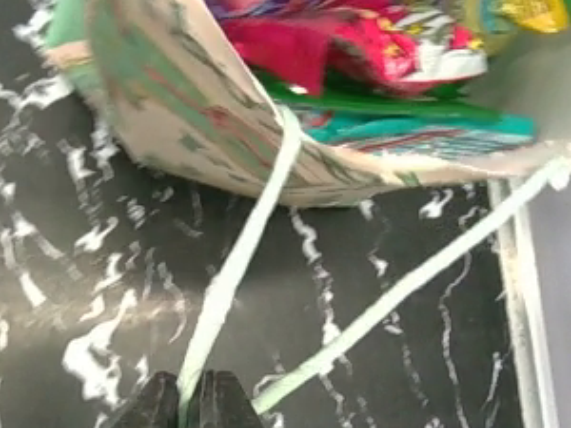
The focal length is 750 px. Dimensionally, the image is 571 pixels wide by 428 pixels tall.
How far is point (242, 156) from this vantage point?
28.1cm

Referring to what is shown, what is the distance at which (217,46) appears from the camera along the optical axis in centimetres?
19.3

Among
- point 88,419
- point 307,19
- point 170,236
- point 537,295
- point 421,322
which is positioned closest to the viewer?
point 307,19

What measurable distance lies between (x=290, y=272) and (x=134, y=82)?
16.4 centimetres

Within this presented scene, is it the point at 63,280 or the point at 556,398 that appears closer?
the point at 63,280

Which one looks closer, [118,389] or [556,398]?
[118,389]

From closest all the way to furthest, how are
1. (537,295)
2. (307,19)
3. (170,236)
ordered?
(307,19), (170,236), (537,295)

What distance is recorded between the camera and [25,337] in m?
0.351

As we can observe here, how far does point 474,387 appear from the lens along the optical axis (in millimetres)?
421

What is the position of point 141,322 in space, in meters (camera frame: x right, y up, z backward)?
(-0.072, -0.054, -0.370)

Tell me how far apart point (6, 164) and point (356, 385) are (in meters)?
0.213

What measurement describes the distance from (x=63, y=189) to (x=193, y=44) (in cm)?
19.3

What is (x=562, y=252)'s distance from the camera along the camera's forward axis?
0.457 meters

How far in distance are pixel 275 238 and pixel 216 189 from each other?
1.60 inches

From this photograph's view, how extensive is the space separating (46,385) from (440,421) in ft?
0.699

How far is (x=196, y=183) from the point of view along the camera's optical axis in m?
0.391

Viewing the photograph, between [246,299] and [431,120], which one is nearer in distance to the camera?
[431,120]

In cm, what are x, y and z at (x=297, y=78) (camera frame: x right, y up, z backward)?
(0.4, 5.2, -30.3)

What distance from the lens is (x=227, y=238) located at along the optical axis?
39.1 centimetres

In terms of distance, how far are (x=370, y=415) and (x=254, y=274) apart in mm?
99

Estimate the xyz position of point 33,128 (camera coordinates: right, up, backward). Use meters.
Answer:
(-0.125, 0.042, -0.370)

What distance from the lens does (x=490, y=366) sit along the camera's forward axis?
42.6 cm

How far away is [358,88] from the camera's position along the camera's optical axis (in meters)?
0.317
